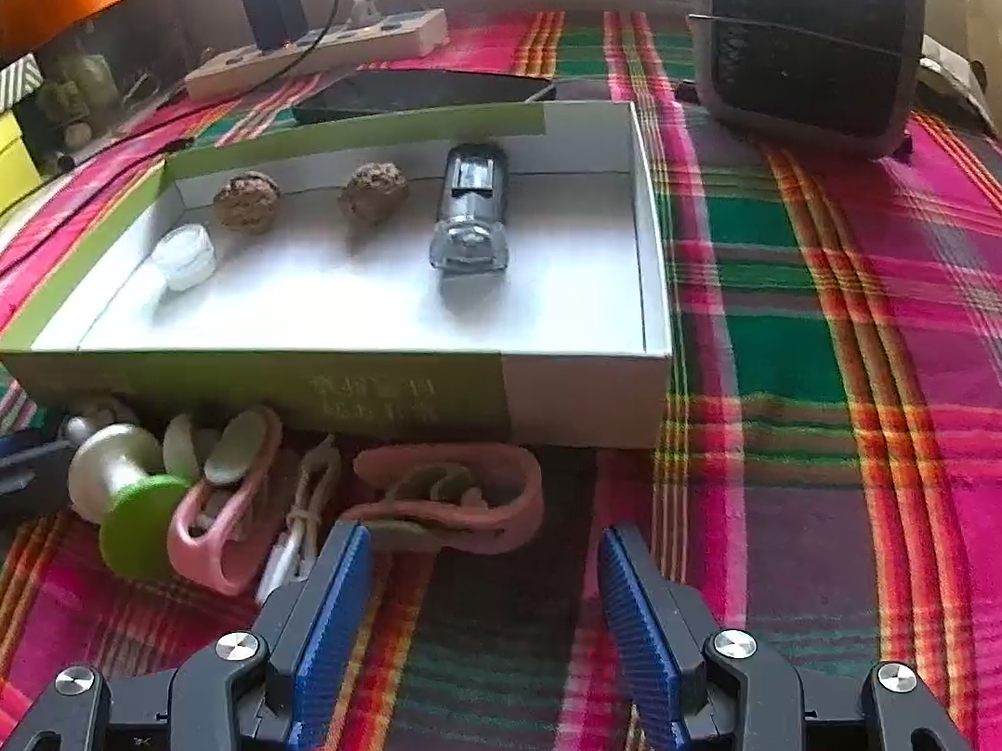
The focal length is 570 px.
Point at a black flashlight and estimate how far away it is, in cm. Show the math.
Location: (472, 205)
Edge pixels: (439, 208), (505, 208)
Size in the image = 505 - 439 = 66 px
Physical size ≈ 2.3 cm
Distance from the camera = focal length * physical size / size in the image = 570 * 2.3 / 66 = 19.9 cm
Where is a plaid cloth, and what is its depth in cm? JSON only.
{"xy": [949, 373], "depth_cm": 14.3}
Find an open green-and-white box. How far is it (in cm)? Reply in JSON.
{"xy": [577, 401], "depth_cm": 13.1}
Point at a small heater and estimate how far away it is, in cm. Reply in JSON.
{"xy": [810, 19], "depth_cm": 18.6}
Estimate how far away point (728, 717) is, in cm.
6.6
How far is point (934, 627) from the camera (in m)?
0.10
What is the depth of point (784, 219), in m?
0.20
